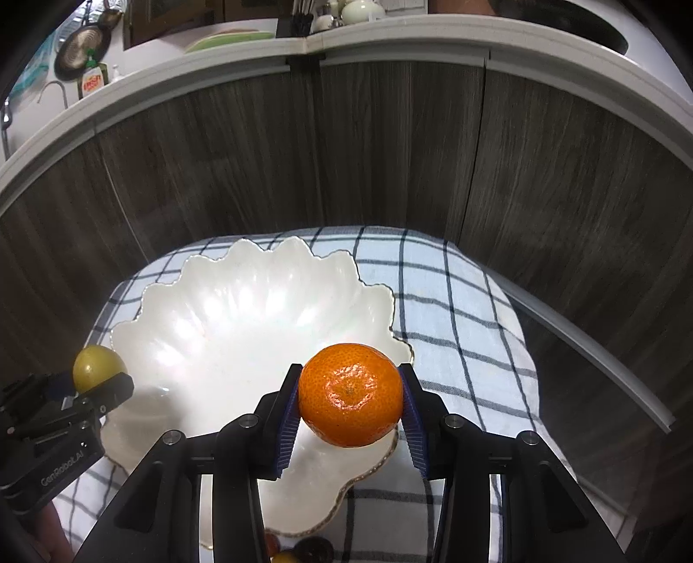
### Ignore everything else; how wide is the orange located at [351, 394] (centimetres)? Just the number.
3.9

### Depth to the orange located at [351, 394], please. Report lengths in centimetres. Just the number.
9.0

